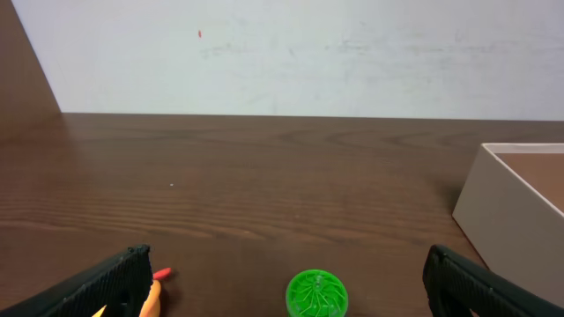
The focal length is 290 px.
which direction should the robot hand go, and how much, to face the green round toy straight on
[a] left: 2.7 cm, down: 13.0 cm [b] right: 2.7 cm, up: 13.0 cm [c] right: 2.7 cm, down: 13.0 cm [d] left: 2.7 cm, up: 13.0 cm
c
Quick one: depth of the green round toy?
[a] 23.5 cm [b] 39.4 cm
a
